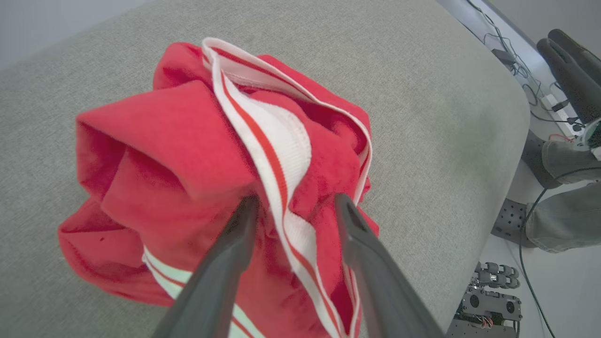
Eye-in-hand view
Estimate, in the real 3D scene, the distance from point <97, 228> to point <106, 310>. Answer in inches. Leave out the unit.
2
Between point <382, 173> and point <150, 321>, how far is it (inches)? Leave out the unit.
9
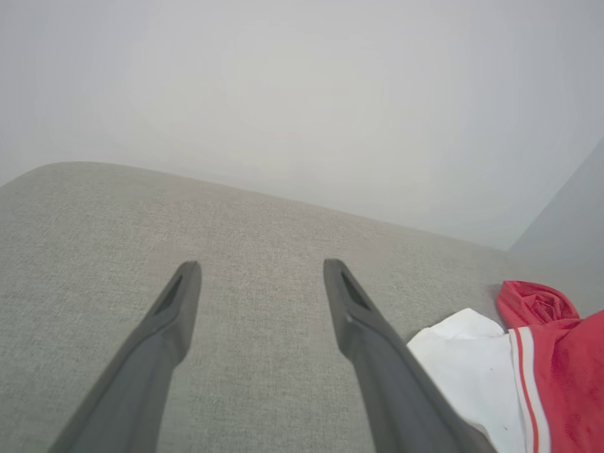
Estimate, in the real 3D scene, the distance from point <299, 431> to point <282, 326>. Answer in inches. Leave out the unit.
3
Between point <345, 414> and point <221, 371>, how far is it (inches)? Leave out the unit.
4
